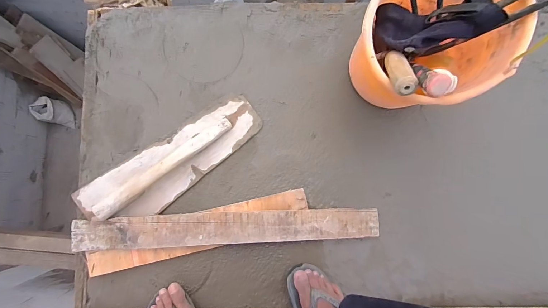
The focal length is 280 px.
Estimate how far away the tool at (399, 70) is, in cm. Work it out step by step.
Edge pixels: (388, 52), (411, 94)
True size parallel to the image plane ≈ 8.4 cm
Size in pixels = √((411 − 388)² + (94 − 52)²) = 48 px
Depth = focal length × true size / size in pixels = 280 × 8.4 / 48 = 49.0 cm
